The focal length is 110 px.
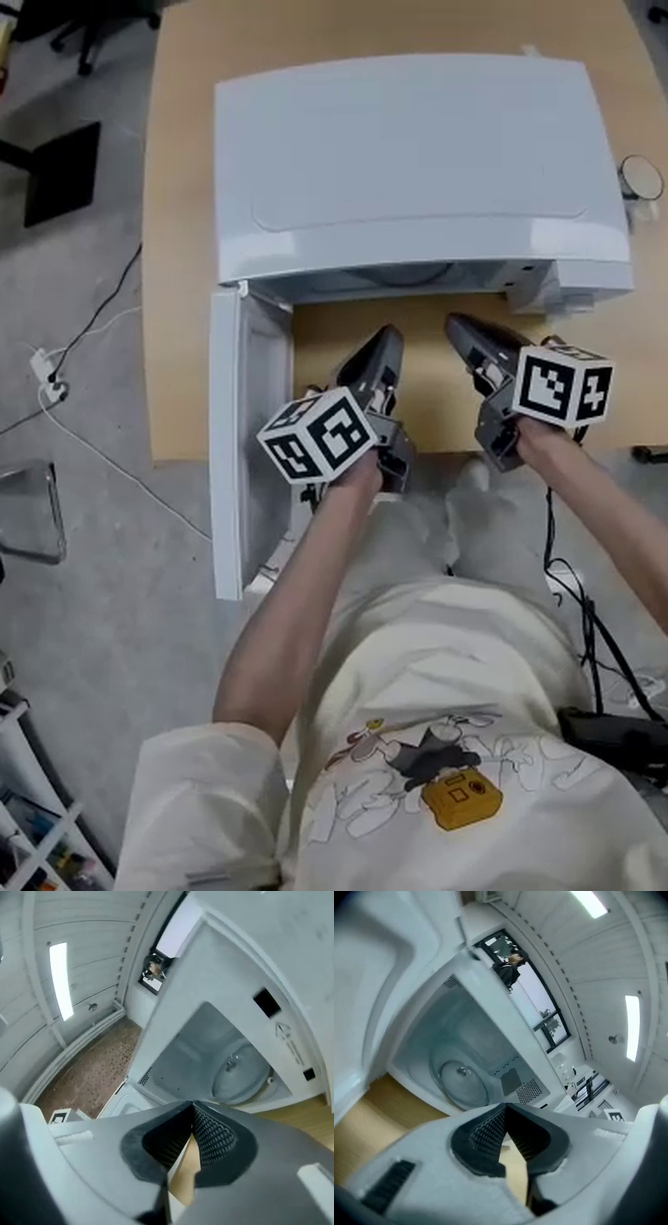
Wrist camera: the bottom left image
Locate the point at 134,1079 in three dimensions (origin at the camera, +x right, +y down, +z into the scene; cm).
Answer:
(-7.9, 5.1, 27.8)

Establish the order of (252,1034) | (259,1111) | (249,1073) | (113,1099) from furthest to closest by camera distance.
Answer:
(113,1099), (249,1073), (259,1111), (252,1034)

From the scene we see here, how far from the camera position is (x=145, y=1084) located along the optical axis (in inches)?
12.61

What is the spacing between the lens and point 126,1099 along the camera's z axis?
0.969 feet

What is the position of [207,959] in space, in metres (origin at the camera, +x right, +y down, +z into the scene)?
(0.023, -0.064, 0.054)

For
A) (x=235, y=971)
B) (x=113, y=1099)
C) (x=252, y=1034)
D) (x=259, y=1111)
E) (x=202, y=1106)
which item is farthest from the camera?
(x=113, y=1099)

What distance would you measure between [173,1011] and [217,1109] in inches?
3.68

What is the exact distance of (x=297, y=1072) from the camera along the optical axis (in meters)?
0.068

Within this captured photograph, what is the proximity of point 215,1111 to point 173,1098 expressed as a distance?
0.270m

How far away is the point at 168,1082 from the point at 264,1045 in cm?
31.0

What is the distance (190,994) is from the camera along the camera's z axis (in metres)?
0.078

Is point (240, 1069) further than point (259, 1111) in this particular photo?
Yes

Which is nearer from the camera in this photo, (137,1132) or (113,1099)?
(137,1132)

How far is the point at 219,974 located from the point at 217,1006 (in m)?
0.023

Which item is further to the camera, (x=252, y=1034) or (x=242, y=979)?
(x=252, y=1034)

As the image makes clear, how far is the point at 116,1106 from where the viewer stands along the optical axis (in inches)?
11.07

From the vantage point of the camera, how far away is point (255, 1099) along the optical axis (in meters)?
0.143

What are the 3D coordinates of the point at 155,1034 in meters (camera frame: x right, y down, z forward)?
(-0.014, -0.027, 0.132)

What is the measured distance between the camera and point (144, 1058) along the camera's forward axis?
18.2cm

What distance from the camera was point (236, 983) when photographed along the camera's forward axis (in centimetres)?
5.5

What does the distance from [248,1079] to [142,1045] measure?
195 millimetres

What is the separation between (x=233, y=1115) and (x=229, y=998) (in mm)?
87

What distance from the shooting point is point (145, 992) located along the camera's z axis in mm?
2419
